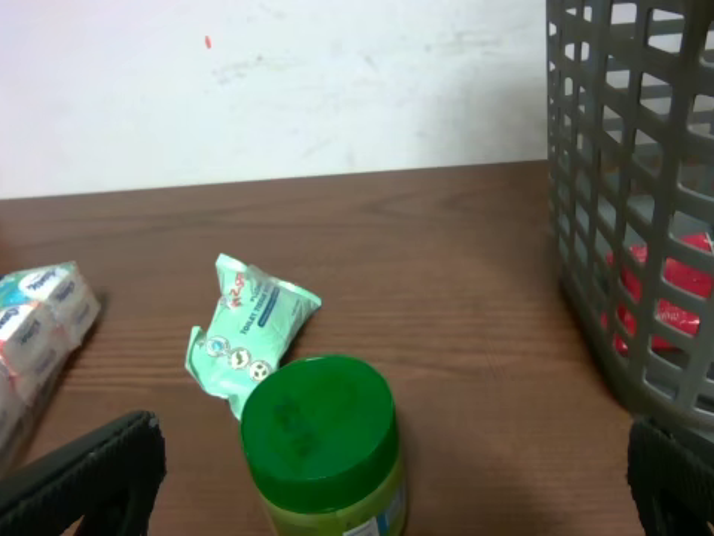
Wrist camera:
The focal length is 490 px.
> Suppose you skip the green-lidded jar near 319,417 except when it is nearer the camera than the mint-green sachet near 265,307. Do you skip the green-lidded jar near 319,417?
No
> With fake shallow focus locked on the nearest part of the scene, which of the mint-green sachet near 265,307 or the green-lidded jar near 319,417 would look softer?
The mint-green sachet
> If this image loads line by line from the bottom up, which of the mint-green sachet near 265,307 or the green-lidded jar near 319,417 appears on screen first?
The green-lidded jar
